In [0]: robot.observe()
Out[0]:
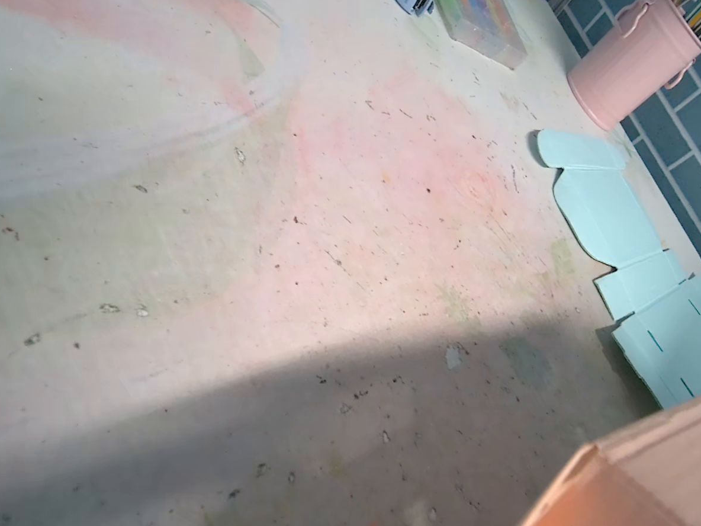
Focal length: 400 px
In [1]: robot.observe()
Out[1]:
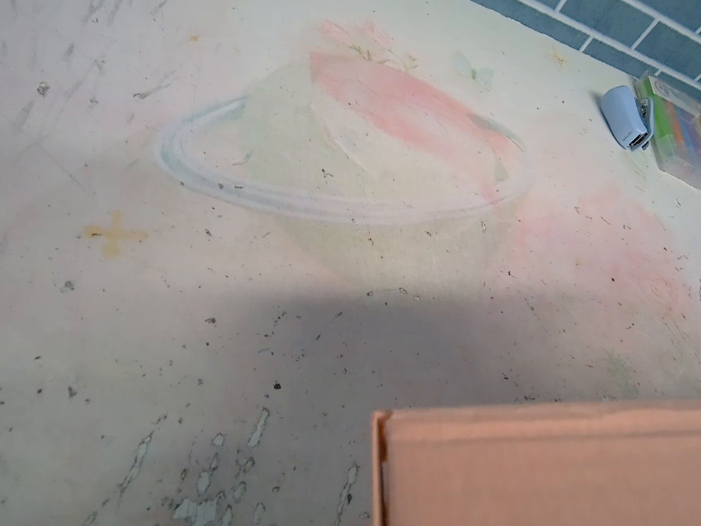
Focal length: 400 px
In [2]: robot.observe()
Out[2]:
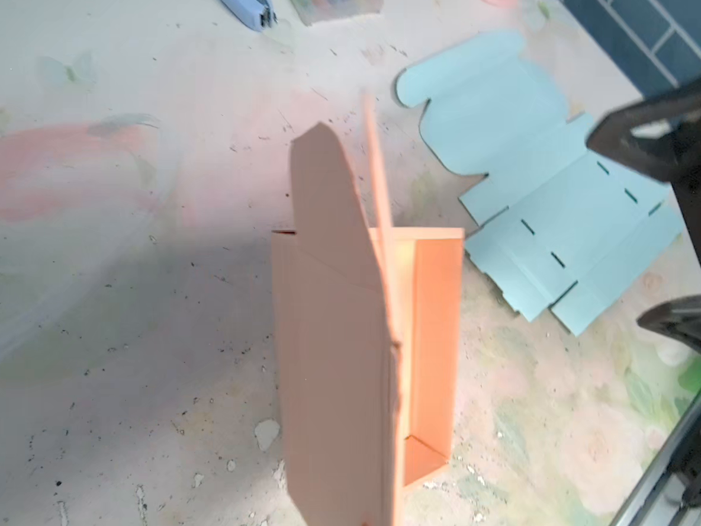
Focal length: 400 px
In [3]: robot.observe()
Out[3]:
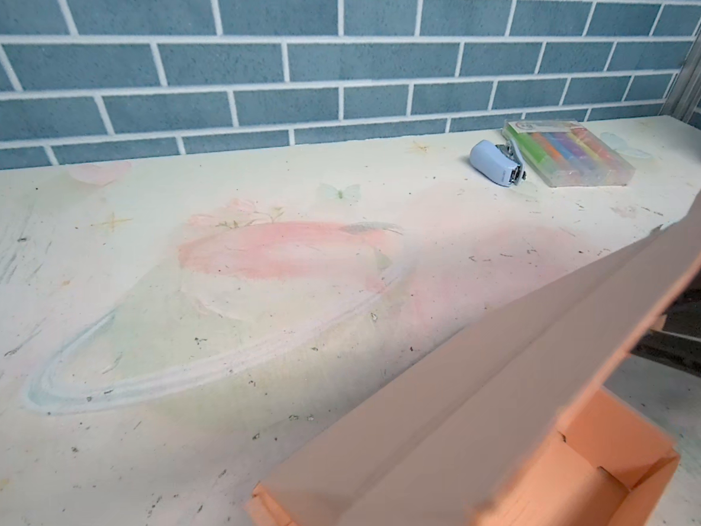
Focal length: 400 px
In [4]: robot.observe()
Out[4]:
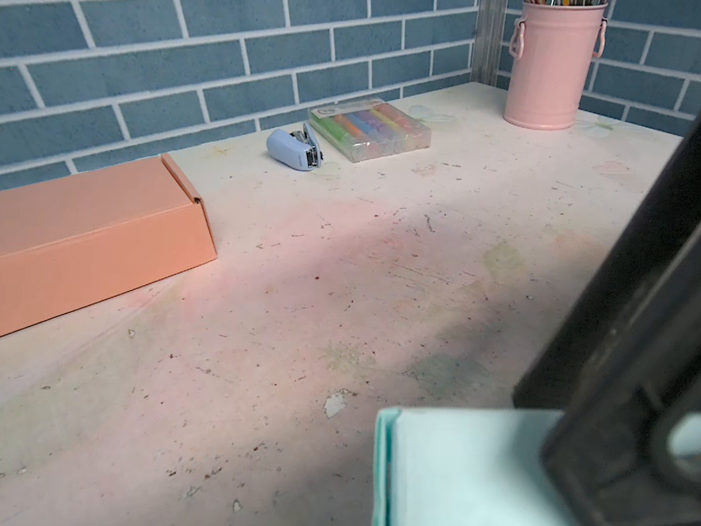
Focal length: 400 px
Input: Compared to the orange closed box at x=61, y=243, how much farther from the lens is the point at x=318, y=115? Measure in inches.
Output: About 10.7 inches.
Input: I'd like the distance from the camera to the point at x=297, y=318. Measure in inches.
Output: The point at x=297, y=318 sits about 10.0 inches away.
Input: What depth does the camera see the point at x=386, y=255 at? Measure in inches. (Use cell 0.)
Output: I'd estimate 8.5 inches.
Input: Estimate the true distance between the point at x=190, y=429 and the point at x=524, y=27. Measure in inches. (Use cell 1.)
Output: About 19.8 inches.
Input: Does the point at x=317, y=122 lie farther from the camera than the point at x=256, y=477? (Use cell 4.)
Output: Yes.
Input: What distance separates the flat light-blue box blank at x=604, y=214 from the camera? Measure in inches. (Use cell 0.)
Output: 15.5 inches or so.
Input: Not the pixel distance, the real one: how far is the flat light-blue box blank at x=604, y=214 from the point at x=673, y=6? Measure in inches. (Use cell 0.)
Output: Roughly 9.2 inches in a straight line.
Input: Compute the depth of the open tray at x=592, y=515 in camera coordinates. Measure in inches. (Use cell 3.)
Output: 6.7 inches.
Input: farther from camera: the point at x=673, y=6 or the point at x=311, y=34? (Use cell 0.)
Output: The point at x=673, y=6 is deeper.
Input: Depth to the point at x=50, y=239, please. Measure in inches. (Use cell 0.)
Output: The point at x=50, y=239 sits about 5.6 inches away.
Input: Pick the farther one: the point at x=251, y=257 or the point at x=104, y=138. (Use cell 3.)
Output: Probably the point at x=104, y=138.
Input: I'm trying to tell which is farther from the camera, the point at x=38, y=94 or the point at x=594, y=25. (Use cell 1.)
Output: My answer is the point at x=594, y=25.
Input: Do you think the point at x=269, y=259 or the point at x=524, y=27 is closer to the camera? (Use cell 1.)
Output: The nearer one is the point at x=269, y=259.
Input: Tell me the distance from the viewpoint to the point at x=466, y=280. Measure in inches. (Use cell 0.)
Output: Estimated at 9.4 inches.
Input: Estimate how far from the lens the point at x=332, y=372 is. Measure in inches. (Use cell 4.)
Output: 8.5 inches from the camera.
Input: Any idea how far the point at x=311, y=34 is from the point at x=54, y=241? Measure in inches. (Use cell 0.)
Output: approx 7.9 inches
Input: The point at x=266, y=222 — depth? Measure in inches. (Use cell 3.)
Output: About 14.6 inches from the camera.
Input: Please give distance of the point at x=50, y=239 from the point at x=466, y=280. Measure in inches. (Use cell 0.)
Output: That's roughly 7.7 inches.
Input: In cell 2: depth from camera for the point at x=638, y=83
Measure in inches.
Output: It's 24.1 inches away.
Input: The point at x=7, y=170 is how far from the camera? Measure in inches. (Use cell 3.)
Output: Its depth is about 18.4 inches.
